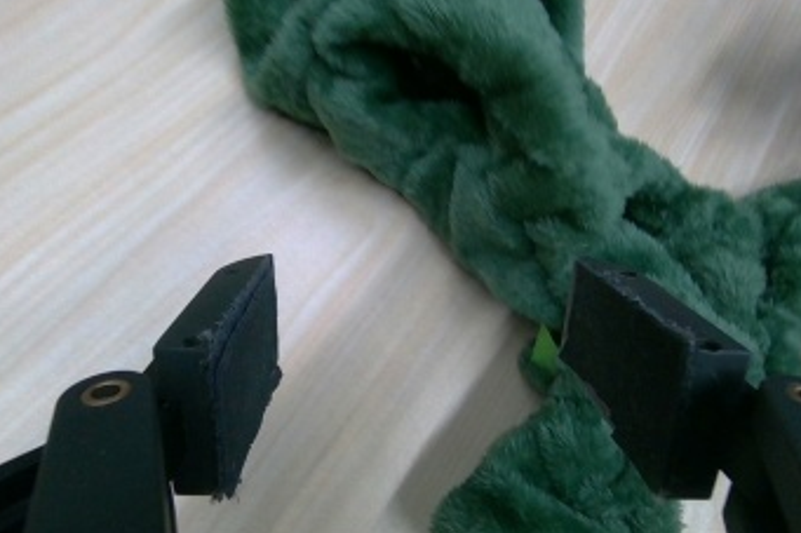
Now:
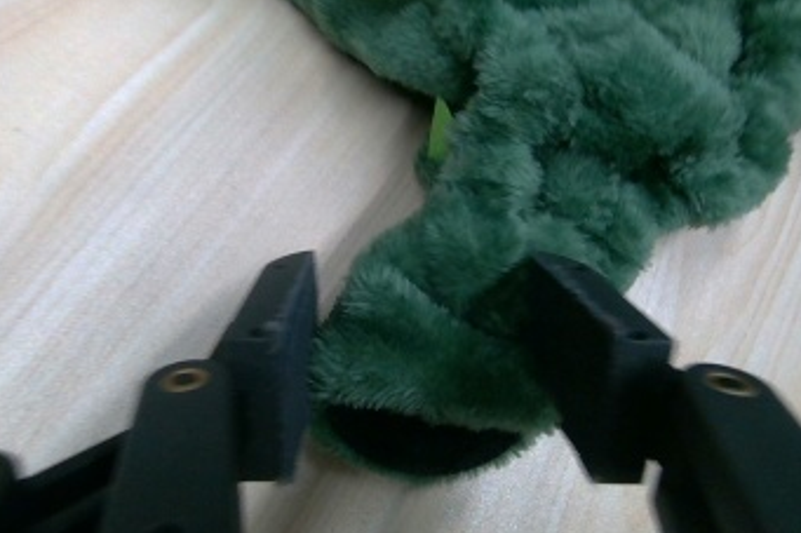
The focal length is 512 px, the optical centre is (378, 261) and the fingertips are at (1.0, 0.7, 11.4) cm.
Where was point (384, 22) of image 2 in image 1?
[507, 266]
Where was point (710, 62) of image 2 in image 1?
[742, 301]
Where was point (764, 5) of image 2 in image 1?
[785, 247]
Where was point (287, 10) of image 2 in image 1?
[425, 231]
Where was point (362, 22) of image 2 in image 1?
[489, 259]
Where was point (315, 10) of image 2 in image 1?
[451, 242]
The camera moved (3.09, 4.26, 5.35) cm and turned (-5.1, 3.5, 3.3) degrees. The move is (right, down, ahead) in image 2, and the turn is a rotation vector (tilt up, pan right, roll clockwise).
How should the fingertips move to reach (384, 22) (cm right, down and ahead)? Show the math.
In image 1: (507, 266)
Lens distortion: small
Without the rotation = (507, 266) rotated by (5.1, -3.5, -3.3) degrees = (473, 214)
Disparity in y = 214 - 22 = 192 px
Pixels from centre = 214 - 261 = -47 px
Depth = (focal length * move down - pixels from centre * move ahead) / disparity = (512 * 4.26 - (-47) * 5.35) / 192 = (2181.12 - (-251.45)) / 192 = 2432.57 / 192 = 12.7 cm
Right of the camera = (x - centre x) * depth / focal length = (384 - 378) * 12.7 / 512 = 0.1 cm
Down from the camera = (y - centre y) * depth / focal length = (22 - 261) * 12.7 / 512 = -5.9 cm
Offset = (right, down, depth) - fingertips = (0.1, -5.9, 12.7) - (1.0, 0.7, 11.4) = (-0.9, -6.6, 1.3) cm
Between the fingers? no
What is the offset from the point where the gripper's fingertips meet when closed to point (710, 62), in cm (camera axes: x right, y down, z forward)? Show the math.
In image 1: (742, 301)
Lens distortion: small
Without the rotation = (742, 301) rotated by (5.1, -3.5, -3.3) degrees = (697, 235)
Disparity in y = 235 - 62 = 173 px
Pixels from centre = 235 - 261 = -26 px
Depth = (focal length * move down - pixels from centre * move ahead) / disparity = (512 * 4.26 - (-26) * 5.35) / 173 = (2181.12 - (-139.1)) / 173 = 2320.22 / 173 = 13.4 cm
Right of the camera = (x - centre x) * depth / focal length = (710 - 378) * 13.4 / 512 = 8.7 cm
Down from the camera = (y - centre y) * depth / focal length = (62 - 261) * 13.4 / 512 = -5.2 cm
Offset = (right, down, depth) - fingertips = (8.7, -5.2, 13.4) - (1.0, 0.7, 11.4) = (7.7, -5.9, 2.0) cm
Between the fingers? no
